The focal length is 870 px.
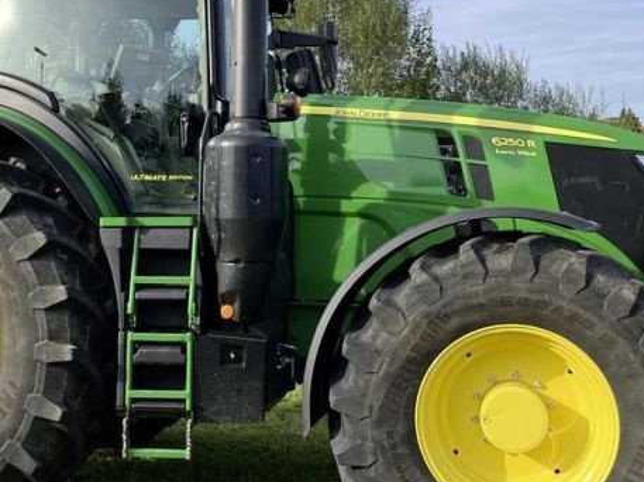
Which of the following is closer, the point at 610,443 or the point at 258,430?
the point at 610,443

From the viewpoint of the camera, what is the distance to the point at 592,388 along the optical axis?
3328mm

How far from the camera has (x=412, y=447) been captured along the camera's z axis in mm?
3302

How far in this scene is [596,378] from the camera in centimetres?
330

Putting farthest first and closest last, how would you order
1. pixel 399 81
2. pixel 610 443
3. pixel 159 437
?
1. pixel 399 81
2. pixel 159 437
3. pixel 610 443

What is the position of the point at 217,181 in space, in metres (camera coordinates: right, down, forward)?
(-0.41, -0.24, 3.41)

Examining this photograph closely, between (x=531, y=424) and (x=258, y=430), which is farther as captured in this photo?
(x=258, y=430)

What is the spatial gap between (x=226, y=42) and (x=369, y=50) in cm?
1707

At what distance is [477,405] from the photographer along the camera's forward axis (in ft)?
11.2

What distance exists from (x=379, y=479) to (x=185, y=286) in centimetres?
108

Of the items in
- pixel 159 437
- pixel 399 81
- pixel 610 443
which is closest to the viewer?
pixel 610 443

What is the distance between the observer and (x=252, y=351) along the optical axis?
362 cm

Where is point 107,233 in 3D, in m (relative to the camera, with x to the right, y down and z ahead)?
(-0.90, -0.03, 3.59)

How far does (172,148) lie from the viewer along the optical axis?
379 centimetres

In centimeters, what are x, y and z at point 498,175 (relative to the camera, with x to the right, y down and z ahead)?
(78, -29, 387)

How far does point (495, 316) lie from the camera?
10.8 ft

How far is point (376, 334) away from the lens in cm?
334

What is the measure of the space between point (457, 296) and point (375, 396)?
1.58 feet

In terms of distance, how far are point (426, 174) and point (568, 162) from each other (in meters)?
0.64

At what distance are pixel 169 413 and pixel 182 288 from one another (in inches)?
20.0

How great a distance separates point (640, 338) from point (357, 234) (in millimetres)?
1233

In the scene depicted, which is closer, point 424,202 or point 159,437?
point 424,202

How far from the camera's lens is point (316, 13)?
20373 millimetres
